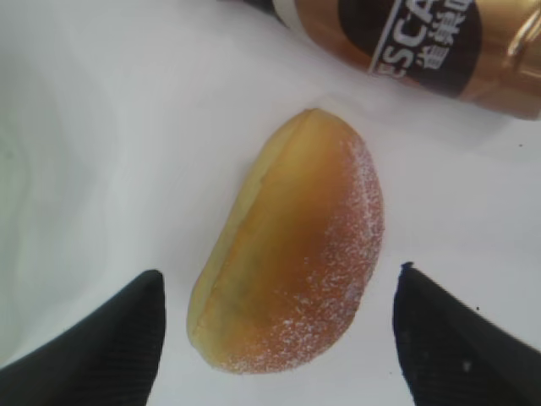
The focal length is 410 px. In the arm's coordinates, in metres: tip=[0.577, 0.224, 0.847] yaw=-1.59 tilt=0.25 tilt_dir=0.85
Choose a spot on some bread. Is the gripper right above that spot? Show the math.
Bread: at (292, 255)
Spot straight below the gripper: (289, 269)
Gap right in the image: about 0.000 m
Gap up in the image: about 0.005 m
Image right, in the arm's axes = (cos(yaw), sin(yaw)) = (cos(-1.59), sin(-1.59)) = (-0.019, -1.000)
Image up, in the arm's axes = (-sin(yaw), cos(yaw)) = (1.000, -0.019)
Move = gap right * image right + gap up * image up = 0.000 * (-0.019, -1.000) + 0.005 * (1.000, -0.019) = (0.005, 0.000) m
New position = tip + move = (0.577, 0.224) + (0.005, 0.000) = (0.582, 0.224) m
Distance to move = sqrt(0.005^2 + 0.000^2) = 0.005 m
Lined up (within 0.02 m)? 0.005 < 0.02, so yes
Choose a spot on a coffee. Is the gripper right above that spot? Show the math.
Coffee: at (423, 43)
Spot straight below the gripper: (289, 269)
Gap right in the image: about 0.039 m
Gap up in the image: about 0.074 m
Image right, in the arm's axes = (cos(yaw), sin(yaw)) = (cos(-1.59), sin(-1.59)) = (-0.019, -1.000)
Image up, in the arm's axes = (-sin(yaw), cos(yaw)) = (1.000, -0.019)
Move = gap right * image right + gap up * image up = 0.039 * (-0.019, -1.000) + 0.074 * (1.000, -0.019) = (0.073, -0.040) m
New position = tip + move = (0.577, 0.224) + (0.073, -0.040) = (0.650, 0.184) m
Distance to move = sqrt(0.073^2 + (-0.040)^2) = 0.083 m
Lined up (within 0.02 m)? 0.083 >= 0.02, so no
